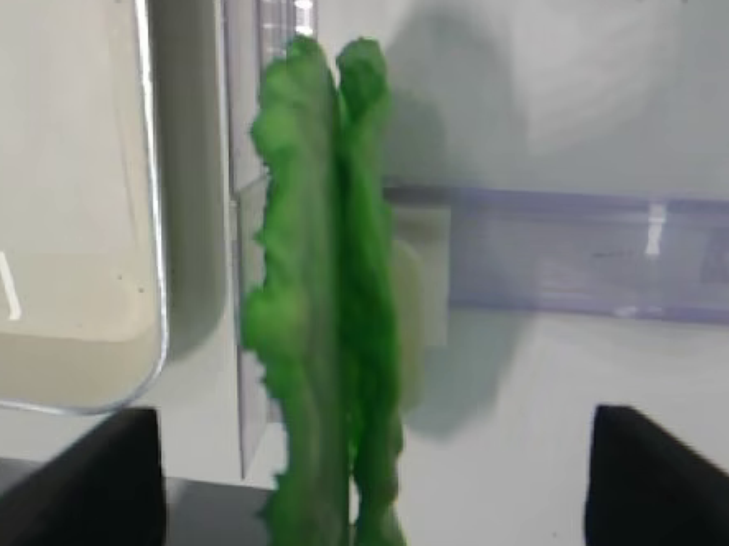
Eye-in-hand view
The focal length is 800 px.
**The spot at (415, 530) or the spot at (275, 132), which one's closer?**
the spot at (275, 132)

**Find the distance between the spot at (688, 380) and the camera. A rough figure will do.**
22 centimeters

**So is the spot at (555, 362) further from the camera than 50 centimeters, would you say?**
no

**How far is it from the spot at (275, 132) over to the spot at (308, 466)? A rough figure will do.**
5 centimeters

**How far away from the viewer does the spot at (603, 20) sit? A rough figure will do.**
19 centimeters

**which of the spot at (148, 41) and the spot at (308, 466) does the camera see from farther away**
the spot at (148, 41)

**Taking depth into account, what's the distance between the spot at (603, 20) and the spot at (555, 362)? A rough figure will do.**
9 centimeters

